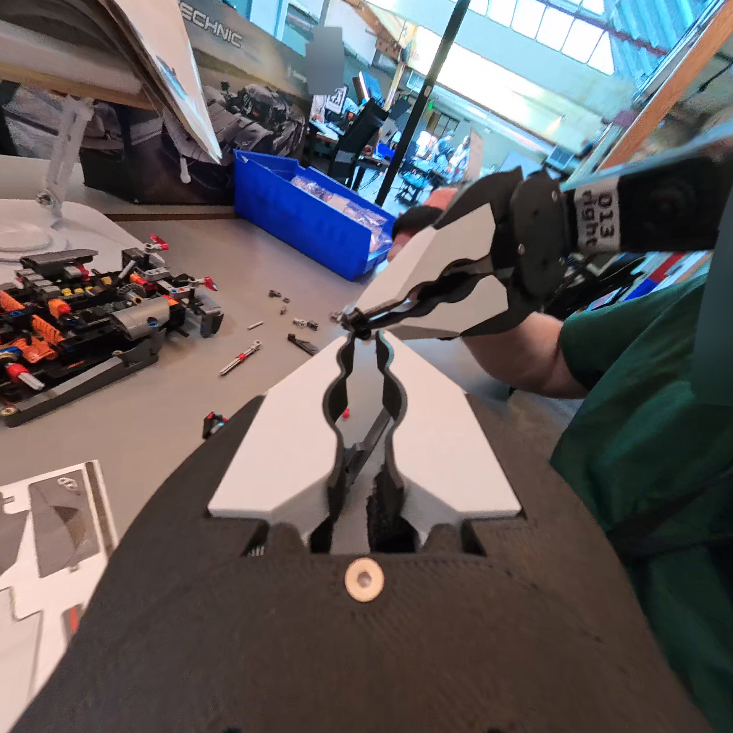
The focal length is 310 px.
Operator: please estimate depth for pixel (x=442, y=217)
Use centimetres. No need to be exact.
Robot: In this image, the depth of pixel (x=442, y=217) is roughly 16 centimetres.
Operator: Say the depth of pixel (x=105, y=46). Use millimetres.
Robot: From where the picture was taken, pixel (x=105, y=46) is about 252 millimetres away.
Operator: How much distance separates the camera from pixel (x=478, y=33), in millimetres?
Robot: In camera coordinates, pixel (x=478, y=33) has a depth of 4938 millimetres.
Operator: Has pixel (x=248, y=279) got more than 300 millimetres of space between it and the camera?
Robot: Yes
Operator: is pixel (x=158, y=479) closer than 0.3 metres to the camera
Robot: Yes
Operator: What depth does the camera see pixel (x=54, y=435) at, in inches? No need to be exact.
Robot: The range from the camera to pixel (x=54, y=435) is 8 inches.
